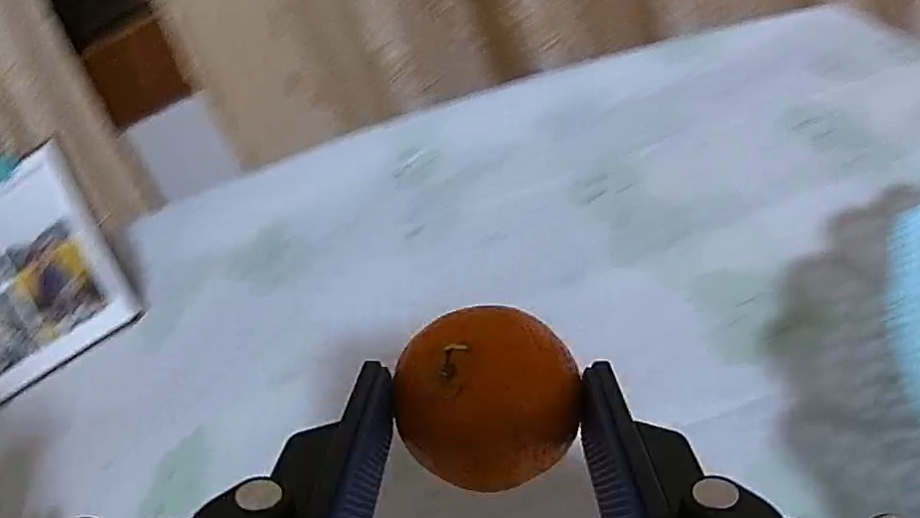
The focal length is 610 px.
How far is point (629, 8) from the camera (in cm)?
63.1
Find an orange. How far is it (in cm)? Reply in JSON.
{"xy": [485, 385], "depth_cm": 10.7}
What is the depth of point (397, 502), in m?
0.209
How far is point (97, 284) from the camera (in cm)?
37.0
